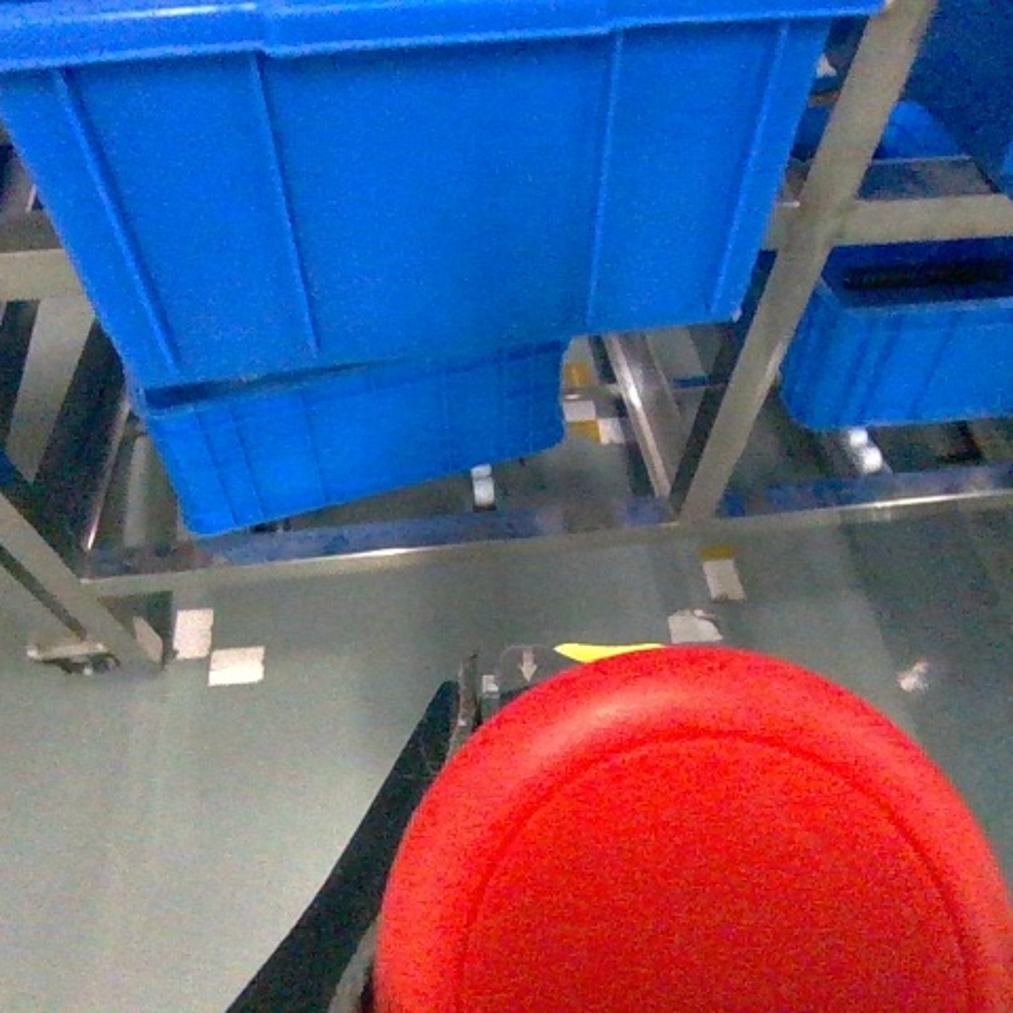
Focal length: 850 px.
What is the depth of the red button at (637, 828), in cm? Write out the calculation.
Actual size ≈ 4.2 cm
Opposite edges: (408, 828), (980, 828)
Size in pixels = 980 - 408 = 572 px
Depth = focal length × actual size / size in pixels = 850 × 4.2 / 572 = 6.2 cm
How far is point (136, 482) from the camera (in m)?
1.211
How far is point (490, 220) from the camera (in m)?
0.377
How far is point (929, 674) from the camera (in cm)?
110.5
